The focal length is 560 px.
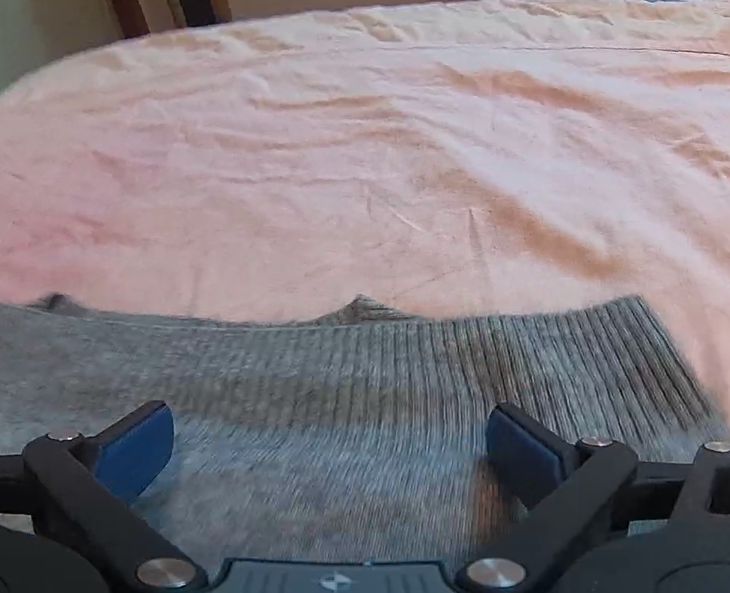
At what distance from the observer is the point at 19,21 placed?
95.9cm

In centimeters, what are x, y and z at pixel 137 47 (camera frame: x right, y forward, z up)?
(-27.8, 60.1, 30.8)

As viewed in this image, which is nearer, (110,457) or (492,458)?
(110,457)

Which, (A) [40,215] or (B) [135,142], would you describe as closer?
(A) [40,215]

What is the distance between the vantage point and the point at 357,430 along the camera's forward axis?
155 mm

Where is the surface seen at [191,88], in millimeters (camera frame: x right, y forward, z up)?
(-149, 446, 181)

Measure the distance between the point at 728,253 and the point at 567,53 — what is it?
9.35 inches

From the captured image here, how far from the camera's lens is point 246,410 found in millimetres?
165

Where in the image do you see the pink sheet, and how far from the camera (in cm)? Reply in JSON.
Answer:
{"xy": [416, 151], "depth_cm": 30.3}

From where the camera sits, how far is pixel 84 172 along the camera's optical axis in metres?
0.368

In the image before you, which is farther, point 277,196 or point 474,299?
point 277,196

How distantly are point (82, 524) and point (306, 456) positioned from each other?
0.090m

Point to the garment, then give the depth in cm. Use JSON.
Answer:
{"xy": [341, 415], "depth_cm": 15.9}

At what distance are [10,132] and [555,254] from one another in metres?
0.534

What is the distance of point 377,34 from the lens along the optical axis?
1.541 ft

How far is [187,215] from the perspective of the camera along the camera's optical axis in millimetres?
297

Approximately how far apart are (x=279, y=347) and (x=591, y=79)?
28.2cm

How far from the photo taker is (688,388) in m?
0.153

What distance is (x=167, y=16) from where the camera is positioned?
1.295 m
